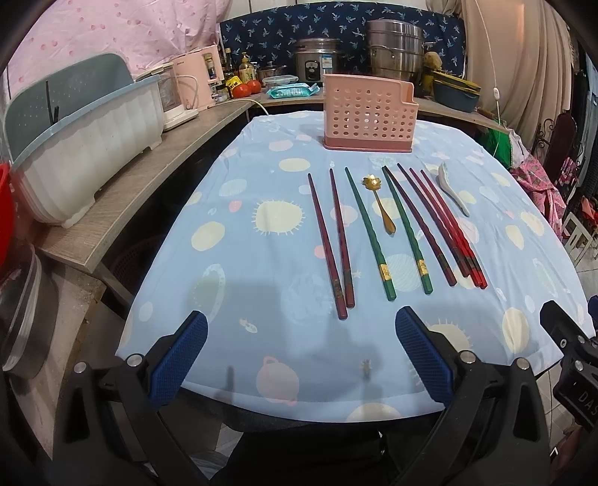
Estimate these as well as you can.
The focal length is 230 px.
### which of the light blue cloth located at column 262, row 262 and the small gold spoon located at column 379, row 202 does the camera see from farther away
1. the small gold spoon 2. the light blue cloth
1

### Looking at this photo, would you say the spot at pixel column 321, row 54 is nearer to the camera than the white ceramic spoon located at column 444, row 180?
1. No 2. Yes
1

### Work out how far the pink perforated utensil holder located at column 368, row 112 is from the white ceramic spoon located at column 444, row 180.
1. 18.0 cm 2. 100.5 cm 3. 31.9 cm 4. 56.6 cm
1

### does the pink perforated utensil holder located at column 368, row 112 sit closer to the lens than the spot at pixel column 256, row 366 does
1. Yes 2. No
2

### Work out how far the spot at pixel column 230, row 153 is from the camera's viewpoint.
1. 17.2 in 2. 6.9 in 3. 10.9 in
1

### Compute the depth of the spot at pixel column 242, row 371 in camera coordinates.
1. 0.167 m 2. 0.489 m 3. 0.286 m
1

